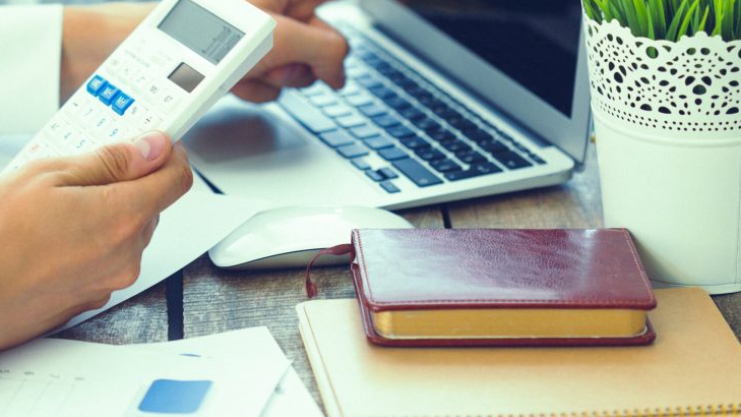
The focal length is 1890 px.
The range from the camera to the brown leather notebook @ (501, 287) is 936 millimeters.
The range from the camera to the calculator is 1030 millimeters.
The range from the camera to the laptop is 1223 millimeters.
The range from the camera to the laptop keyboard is 1165 millimeters.
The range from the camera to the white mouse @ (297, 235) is 1023 millimeters.
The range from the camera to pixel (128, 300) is 1006 millimeters.
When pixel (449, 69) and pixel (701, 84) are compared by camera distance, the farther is pixel (449, 69).
